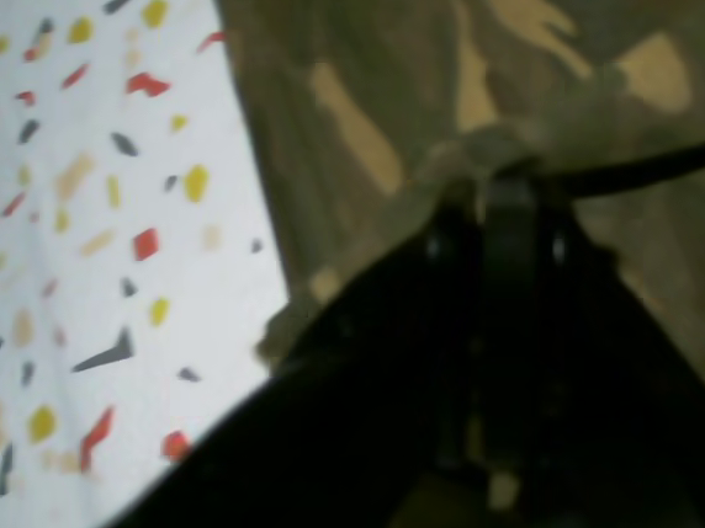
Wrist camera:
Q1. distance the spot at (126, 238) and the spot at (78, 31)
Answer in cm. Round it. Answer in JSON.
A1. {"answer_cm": 9}

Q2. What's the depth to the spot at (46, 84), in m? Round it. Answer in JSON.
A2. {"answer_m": 0.27}

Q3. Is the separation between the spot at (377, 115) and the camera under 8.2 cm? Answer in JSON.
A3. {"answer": false}

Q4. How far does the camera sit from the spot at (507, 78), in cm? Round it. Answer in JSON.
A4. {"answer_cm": 16}

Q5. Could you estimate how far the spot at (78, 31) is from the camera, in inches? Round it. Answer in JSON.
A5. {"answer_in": 11}

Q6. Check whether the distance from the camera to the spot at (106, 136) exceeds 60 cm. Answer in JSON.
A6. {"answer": false}

